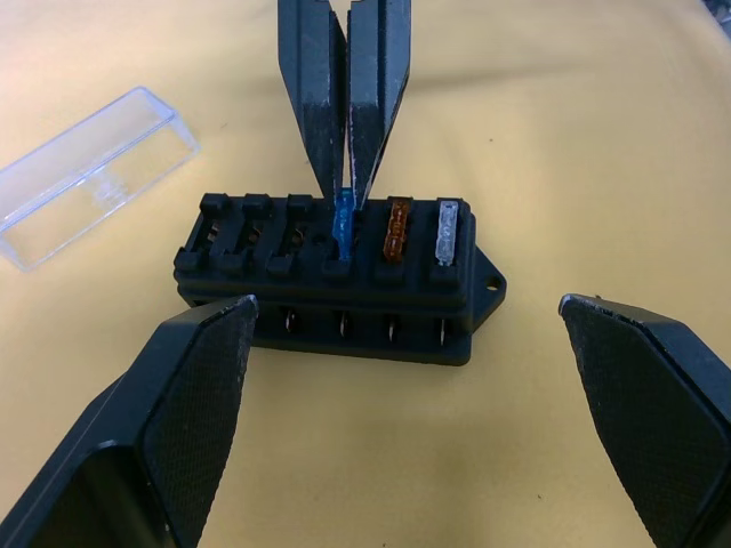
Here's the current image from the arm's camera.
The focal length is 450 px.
Q: Which is farther away in this picture, the surface at <426, 510> or the surface at <599, 317>?
(a) the surface at <426, 510> (b) the surface at <599, 317>
A: (a)
Q: Which is farther away in this picture, the surface at <547, 214> or the surface at <520, 62>?
(a) the surface at <547, 214> (b) the surface at <520, 62>
A: (b)
Q: Which is farther away in this picture, the surface at <483, 421> or the surface at <501, 206>?
(a) the surface at <483, 421> (b) the surface at <501, 206>
A: (b)
